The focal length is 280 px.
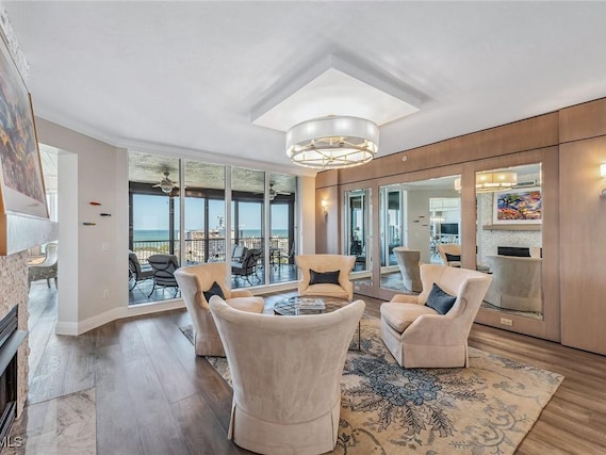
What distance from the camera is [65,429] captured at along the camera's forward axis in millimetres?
1922

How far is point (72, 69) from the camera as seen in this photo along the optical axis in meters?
2.30

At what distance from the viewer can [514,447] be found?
1.89 meters

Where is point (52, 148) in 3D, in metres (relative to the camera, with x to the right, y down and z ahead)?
(-3.14, -0.99, 3.40)

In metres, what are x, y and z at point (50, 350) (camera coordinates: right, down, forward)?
(-2.92, 1.41, 3.13)

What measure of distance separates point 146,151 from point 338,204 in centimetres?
396

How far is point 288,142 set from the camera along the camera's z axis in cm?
300

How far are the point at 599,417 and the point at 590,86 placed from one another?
2.95 meters

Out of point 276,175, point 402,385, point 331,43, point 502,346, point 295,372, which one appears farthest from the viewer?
point 276,175

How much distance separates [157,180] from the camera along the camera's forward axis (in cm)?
518

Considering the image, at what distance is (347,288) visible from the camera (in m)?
4.52

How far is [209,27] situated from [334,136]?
1.34 meters

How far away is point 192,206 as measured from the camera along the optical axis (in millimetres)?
5242

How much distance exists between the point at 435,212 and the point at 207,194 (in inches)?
168

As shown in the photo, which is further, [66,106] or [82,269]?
[82,269]

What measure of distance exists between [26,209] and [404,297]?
3682mm

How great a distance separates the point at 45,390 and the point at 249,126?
11.3 ft

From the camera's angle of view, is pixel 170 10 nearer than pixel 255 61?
Yes

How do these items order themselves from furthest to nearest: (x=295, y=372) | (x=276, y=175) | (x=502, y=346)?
(x=276, y=175), (x=502, y=346), (x=295, y=372)

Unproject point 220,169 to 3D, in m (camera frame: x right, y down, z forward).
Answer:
(-1.67, -1.16, 5.64)

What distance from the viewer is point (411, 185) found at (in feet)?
17.0

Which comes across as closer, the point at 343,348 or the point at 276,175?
the point at 343,348

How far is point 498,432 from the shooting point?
2025 millimetres
